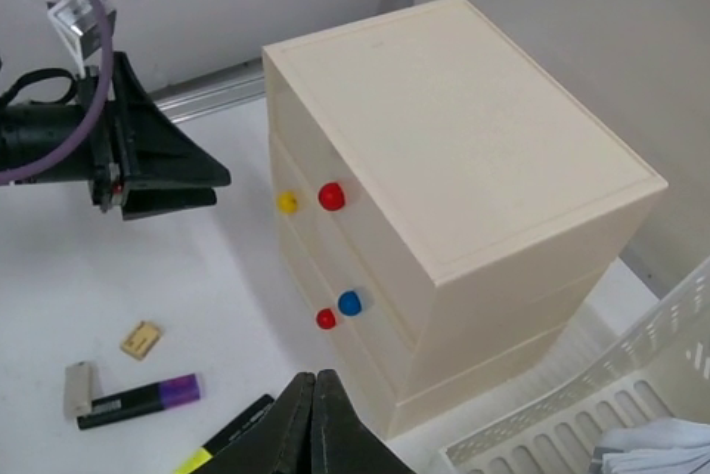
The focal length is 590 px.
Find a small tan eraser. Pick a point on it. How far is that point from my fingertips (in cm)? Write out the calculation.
Where the fingertips would meet: at (317, 383), depth ≈ 14.9 cm
Small tan eraser: at (146, 334), depth ≈ 54.1 cm
Forward = object depth − fingertip depth = 54.1 − 14.9 = 39.2 cm
Right of the fingertips ≈ -17.2 cm
Down from the fingertips ≈ 0.5 cm
Total distance = √(forward² + right² + down²) = √(39.2² + (-17.2)² + 0.5²) = 42.8 cm
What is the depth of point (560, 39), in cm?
62.7
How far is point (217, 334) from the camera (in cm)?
55.7
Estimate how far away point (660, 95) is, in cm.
54.5
